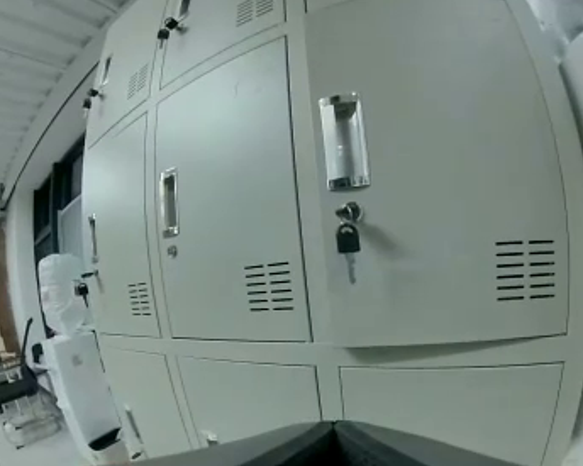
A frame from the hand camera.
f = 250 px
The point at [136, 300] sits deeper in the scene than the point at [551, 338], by 29 cm.
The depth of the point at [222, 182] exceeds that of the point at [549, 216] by 19 cm.
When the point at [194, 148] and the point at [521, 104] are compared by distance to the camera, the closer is the point at [521, 104].
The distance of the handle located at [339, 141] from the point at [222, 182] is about 18 cm.
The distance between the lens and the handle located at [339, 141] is 27 cm.
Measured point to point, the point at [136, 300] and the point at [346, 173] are 44 cm apart.
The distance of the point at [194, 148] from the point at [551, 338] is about 54 cm.
